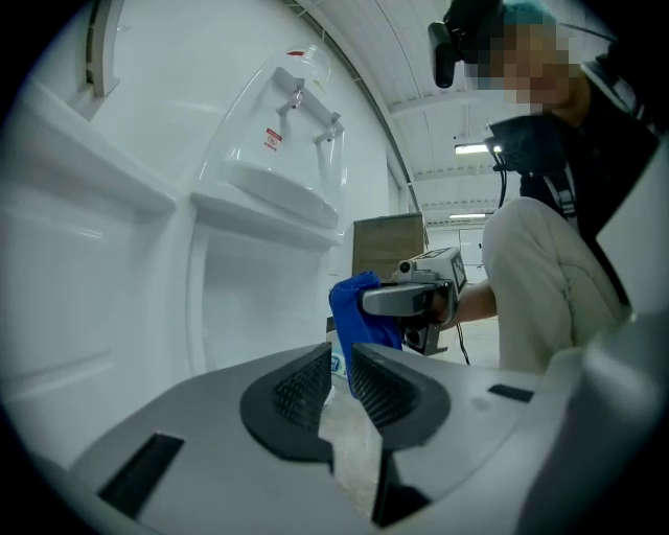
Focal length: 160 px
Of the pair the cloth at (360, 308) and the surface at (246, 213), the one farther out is the surface at (246, 213).
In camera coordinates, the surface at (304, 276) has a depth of 33.6 centimeters.
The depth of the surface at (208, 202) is 14.7 centimeters.
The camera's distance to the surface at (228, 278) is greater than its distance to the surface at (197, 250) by 5.2 centimeters.
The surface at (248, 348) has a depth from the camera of 23.1 centimeters.
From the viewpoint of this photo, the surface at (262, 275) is 26.1 centimeters away.
